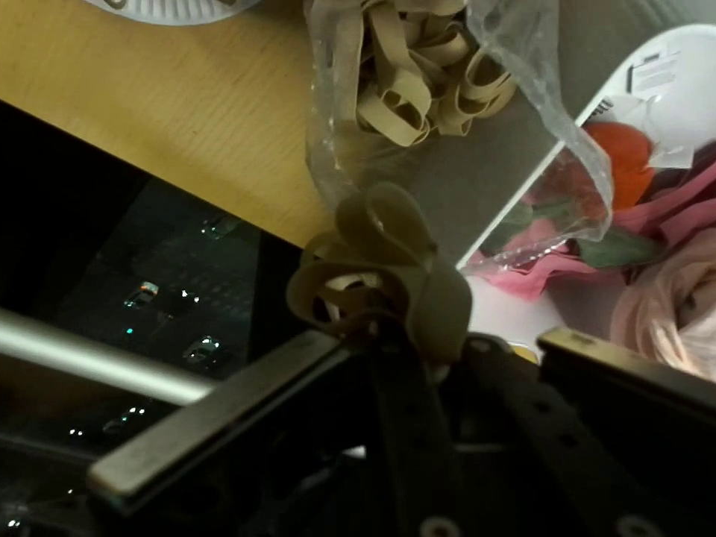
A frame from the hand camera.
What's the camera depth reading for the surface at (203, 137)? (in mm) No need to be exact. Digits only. 494
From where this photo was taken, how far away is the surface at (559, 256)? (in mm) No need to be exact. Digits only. 581
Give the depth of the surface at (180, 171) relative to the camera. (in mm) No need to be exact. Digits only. 523
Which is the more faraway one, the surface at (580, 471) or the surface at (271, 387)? surface at (271, 387)
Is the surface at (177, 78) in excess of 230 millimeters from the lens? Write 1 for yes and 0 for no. 1
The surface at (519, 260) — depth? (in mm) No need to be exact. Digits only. 548
